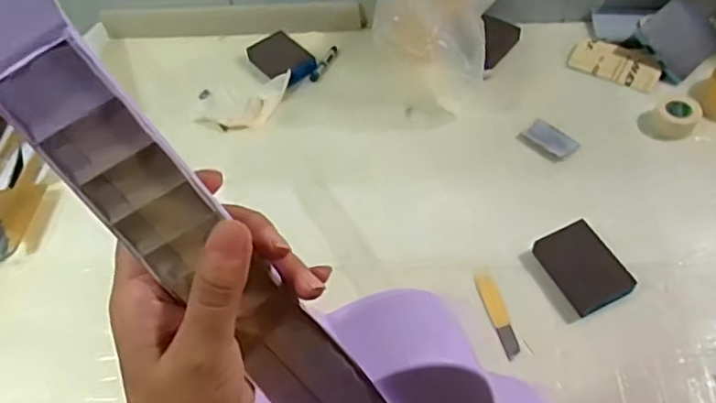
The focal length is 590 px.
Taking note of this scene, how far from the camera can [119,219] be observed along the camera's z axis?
22.1 centimetres

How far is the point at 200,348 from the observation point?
22.9cm

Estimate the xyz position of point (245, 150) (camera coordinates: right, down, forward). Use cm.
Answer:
(-15.4, -7.0, 81.0)

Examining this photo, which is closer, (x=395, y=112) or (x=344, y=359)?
(x=344, y=359)

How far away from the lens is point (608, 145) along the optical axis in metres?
0.741

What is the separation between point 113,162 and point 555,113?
71.8cm

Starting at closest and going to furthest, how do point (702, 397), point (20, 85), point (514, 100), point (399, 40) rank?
point (20, 85), point (702, 397), point (399, 40), point (514, 100)

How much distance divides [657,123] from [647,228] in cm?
16.4

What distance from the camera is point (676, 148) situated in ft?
2.338

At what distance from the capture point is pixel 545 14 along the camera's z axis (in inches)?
36.71

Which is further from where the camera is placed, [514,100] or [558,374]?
[514,100]

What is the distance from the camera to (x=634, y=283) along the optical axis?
2.101ft

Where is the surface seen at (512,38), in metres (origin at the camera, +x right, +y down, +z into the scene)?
(0.242, -0.256, 0.924)

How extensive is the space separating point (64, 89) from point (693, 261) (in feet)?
2.163

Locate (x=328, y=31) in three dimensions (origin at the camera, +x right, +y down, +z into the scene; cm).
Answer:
(-4.9, -27.9, 96.8)

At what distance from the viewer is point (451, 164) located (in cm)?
81.1

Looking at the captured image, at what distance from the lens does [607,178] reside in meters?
0.696

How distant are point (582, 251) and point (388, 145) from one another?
314 mm

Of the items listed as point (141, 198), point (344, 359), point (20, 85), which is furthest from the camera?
point (344, 359)

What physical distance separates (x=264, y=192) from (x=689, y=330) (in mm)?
514

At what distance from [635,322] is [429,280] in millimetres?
221

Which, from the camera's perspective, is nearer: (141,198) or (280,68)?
(141,198)

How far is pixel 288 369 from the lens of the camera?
0.279 metres
